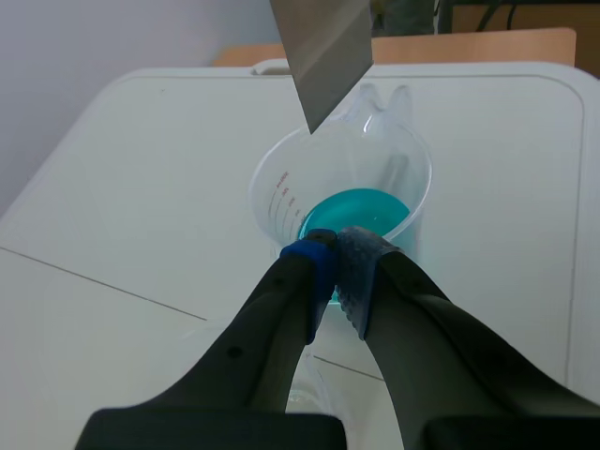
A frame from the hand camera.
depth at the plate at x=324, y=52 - 0.14 m
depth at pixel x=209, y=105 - 0.40 m
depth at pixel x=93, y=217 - 0.37 m
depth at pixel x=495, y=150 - 0.27 m
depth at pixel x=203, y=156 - 0.36 m
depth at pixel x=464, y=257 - 0.24 m
